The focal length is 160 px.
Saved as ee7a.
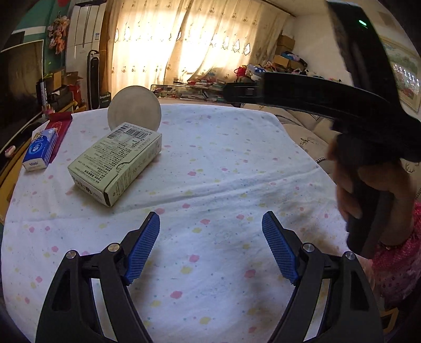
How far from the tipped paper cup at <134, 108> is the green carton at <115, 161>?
Roughly 10cm.
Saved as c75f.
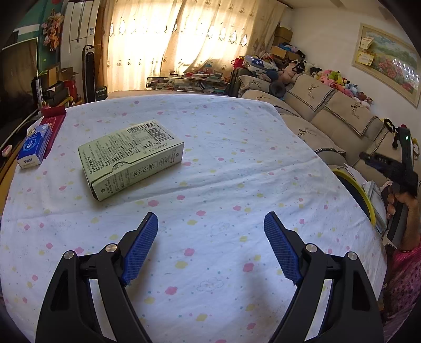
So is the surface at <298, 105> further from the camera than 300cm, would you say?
No.
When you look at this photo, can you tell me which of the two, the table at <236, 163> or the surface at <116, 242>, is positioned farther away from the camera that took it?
The table at <236, 163> is deeper.
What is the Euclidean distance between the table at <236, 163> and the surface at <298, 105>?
They're about 198cm apart.
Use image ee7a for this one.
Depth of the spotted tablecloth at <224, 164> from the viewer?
Approximately 24cm.
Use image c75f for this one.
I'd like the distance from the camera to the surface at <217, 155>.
About 23cm from the camera.
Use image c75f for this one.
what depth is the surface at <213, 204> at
Estimated at 17cm.
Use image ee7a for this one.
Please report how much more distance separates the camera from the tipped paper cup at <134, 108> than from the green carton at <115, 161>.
Around 6cm, I think.
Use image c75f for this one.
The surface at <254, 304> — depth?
I'd say 10cm.
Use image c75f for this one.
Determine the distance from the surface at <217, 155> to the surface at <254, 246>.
About 14cm apart.
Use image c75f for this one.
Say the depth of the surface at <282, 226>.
Close to 9cm.
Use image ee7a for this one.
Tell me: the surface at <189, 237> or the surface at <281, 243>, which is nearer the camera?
I'd say the surface at <281, 243>.
